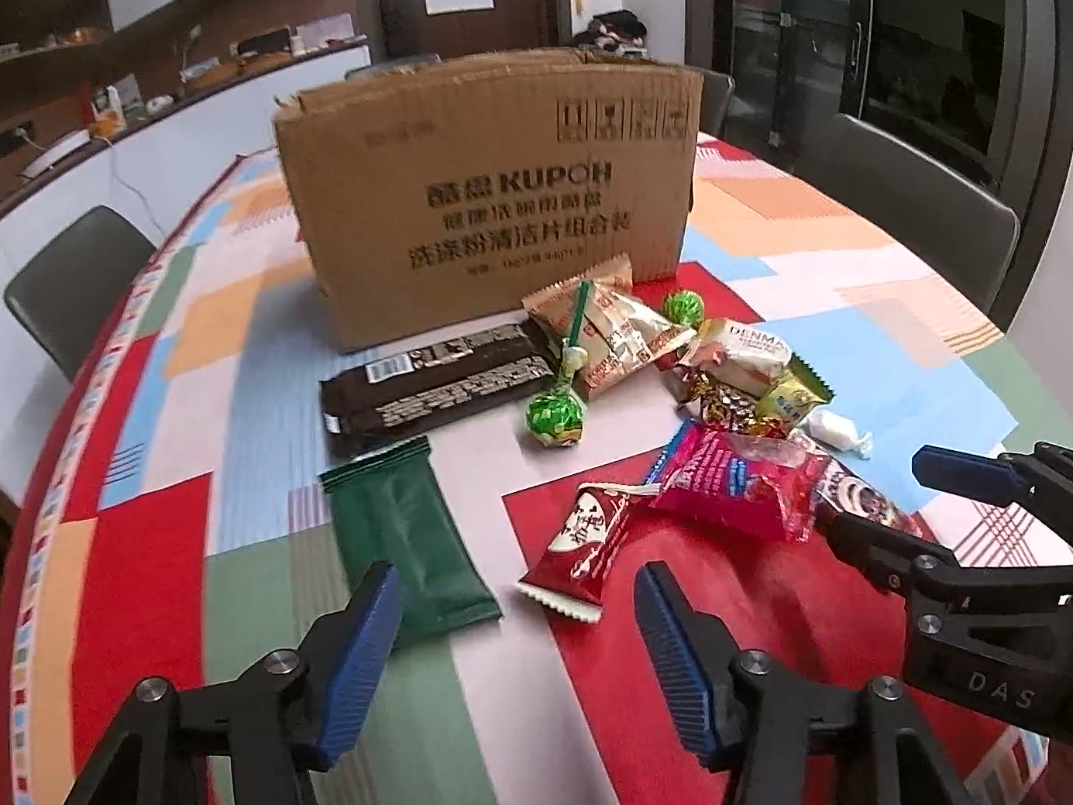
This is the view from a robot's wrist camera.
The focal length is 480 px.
Measured end to end, the dark chocolate bar located at (391,399) is approximately 12 centimeters.
Of the dark chocolate bar located at (391,399) and the green packet located at (387,503), the one nearer the lens is the green packet.
The vector from the cardboard box located at (447,189) to the red wrapper located at (568,577) has a length of 19 centimeters.
